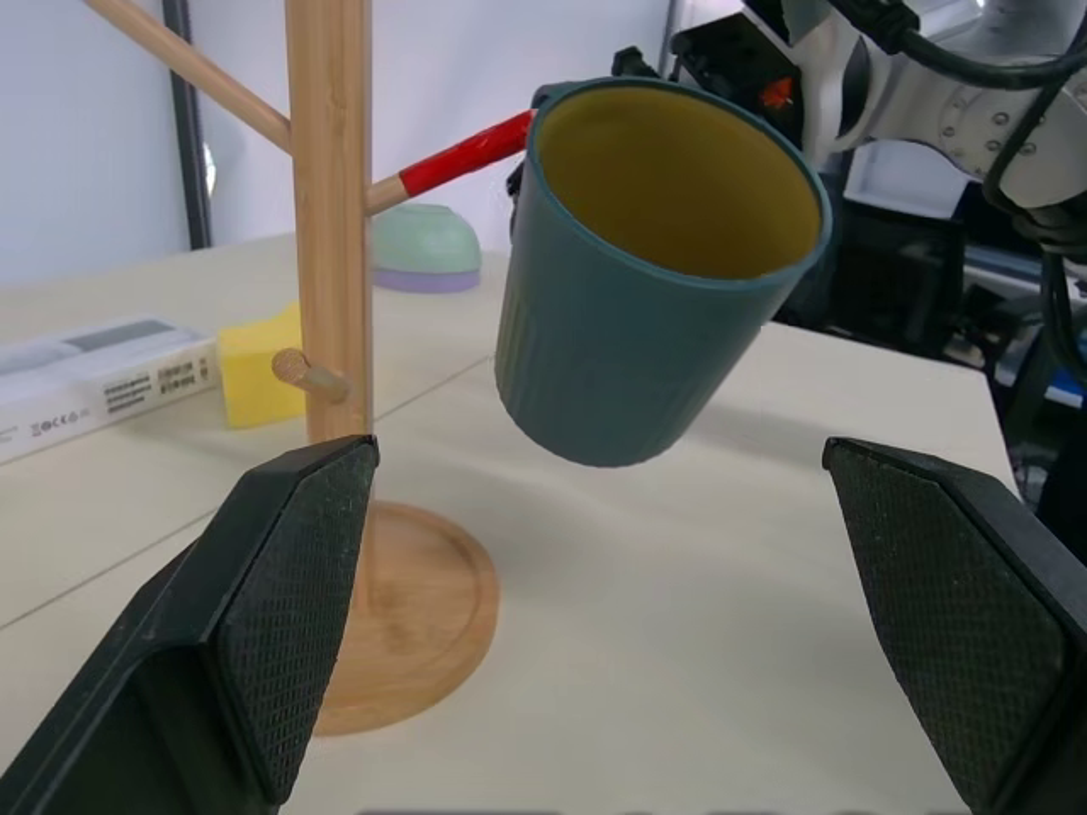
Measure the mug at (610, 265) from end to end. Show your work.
Physical size ≈ 12.1 cm
Edges: (503, 404), (734, 106)
Apparent size = sqrt((734 - 503)^2 + (404 - 106)^2) = 377 px
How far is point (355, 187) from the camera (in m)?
0.193
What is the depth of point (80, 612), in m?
0.269
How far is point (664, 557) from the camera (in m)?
0.331
